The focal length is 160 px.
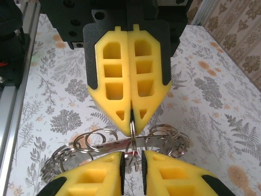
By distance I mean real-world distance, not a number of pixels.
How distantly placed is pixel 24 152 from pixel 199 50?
0.637 metres

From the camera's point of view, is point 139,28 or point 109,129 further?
point 109,129

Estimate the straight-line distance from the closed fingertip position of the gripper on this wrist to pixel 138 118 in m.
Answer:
0.023

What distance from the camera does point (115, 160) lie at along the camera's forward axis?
0.077 metres

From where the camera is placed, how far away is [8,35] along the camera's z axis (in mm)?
354

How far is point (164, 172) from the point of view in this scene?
71 mm

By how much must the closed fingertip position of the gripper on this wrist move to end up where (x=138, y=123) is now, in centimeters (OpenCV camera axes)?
(0.3, -2.0, 0.3)

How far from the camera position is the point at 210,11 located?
2.506 ft

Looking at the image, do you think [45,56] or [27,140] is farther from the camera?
[45,56]

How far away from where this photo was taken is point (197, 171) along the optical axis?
0.214ft

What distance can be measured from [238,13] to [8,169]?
0.870 meters

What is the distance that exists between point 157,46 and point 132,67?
20 mm

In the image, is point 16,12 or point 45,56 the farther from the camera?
point 45,56

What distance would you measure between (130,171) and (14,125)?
0.246 m

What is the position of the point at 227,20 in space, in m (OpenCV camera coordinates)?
(0.415, -0.336, 0.683)

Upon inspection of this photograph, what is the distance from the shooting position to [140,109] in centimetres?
9.7

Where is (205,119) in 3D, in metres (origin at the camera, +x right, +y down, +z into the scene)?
(0.194, 0.058, 0.415)

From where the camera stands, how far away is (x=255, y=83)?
0.587 metres

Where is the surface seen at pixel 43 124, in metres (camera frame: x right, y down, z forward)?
(-0.181, 0.054, 0.324)

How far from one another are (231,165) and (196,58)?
377mm

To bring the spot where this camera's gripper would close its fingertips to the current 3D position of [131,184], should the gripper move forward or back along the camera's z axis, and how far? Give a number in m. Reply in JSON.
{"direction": "forward", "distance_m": 0.196}

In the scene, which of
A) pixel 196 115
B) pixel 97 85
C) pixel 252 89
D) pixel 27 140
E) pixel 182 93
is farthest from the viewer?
pixel 252 89

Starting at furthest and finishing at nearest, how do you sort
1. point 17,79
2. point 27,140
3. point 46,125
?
point 17,79 > point 46,125 > point 27,140

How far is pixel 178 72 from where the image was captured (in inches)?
20.14

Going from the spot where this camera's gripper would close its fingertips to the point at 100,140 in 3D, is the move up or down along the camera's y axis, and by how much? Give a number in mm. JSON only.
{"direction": "down", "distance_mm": 52}

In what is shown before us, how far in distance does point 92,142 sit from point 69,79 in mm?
179

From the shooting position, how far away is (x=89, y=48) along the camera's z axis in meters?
0.093
